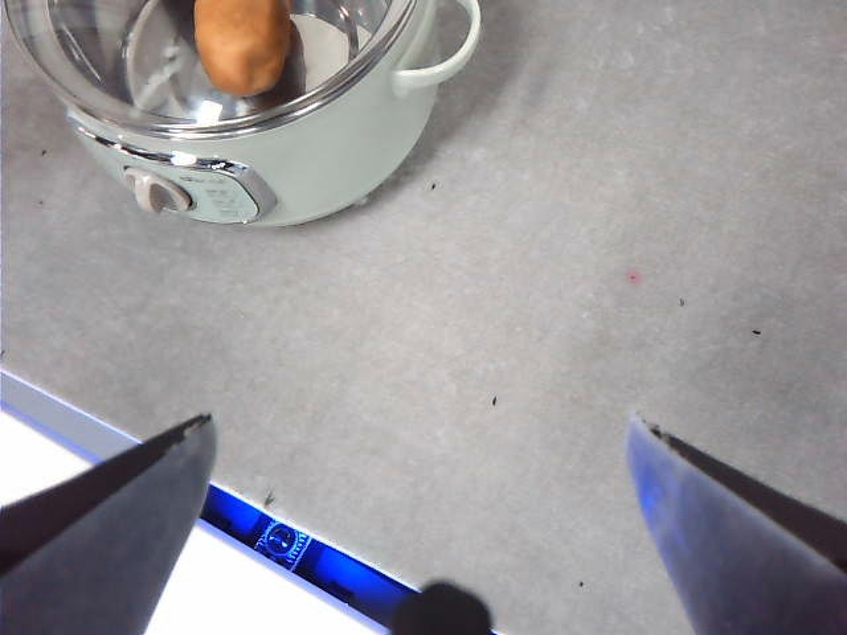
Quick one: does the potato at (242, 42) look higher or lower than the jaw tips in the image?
Higher
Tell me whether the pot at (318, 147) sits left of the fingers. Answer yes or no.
Yes
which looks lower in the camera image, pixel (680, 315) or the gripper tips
The gripper tips
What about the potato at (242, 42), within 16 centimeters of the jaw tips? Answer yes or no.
No
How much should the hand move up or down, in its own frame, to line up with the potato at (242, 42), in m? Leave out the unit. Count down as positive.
-0.095
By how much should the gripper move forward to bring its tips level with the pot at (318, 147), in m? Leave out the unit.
0.240
